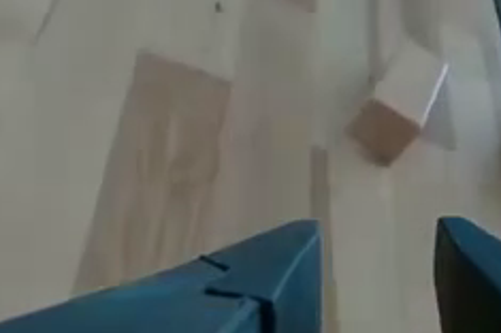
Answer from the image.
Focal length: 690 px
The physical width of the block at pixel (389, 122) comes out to 3.1 centimetres.
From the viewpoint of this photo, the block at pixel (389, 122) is 34.3 centimetres away.
